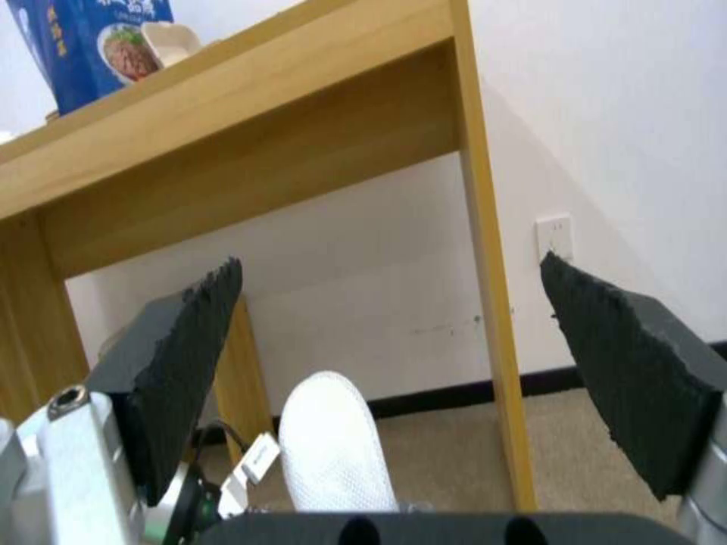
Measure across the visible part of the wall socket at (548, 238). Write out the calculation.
Real span ≈ 9.6 cm
Endpoints: (534, 239), (571, 237)
Span in the image = √((571 - 534)² + (239 - 237)²) = 37 px
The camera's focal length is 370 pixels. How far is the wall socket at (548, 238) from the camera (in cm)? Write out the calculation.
Depth = focal length · real span / span in the image = 370 · 9.6 / 37 = 96.0 cm
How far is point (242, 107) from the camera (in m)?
0.655
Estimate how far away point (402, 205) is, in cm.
108.6
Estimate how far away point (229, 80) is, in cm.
65.0
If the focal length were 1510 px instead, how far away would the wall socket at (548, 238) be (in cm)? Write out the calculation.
Depth = focal length · real span / span in the image = 1510 · 9.6 / 37 = 391.8 cm
